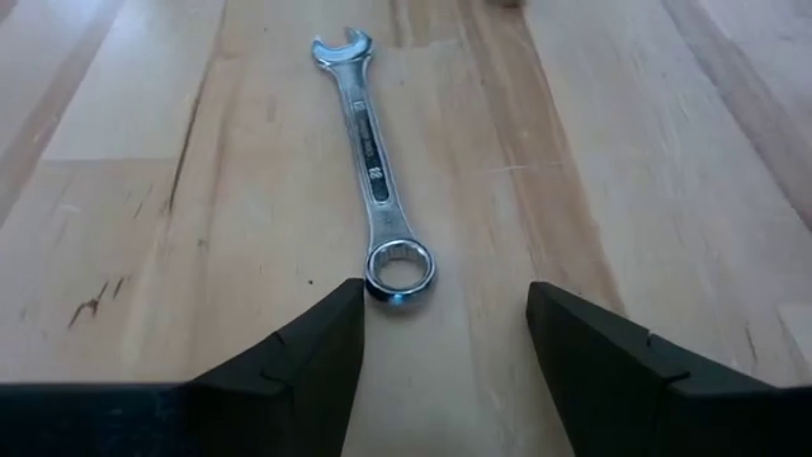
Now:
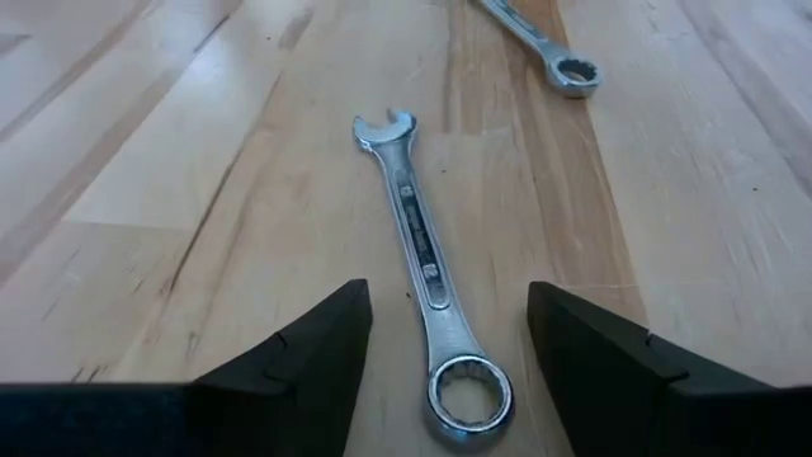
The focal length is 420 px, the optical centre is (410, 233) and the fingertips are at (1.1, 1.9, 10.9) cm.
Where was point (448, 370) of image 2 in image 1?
[386, 251]
